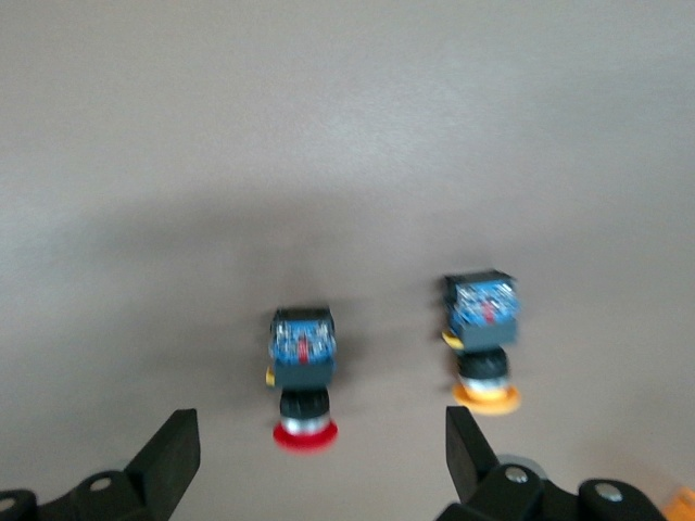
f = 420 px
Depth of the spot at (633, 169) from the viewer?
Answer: 24.6 centimeters
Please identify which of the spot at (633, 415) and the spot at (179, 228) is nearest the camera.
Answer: the spot at (179, 228)
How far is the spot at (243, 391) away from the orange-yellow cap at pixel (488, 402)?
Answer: 14.5 centimeters
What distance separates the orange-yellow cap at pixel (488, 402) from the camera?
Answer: 23.8 centimeters
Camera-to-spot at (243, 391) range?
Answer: 25.8 centimeters
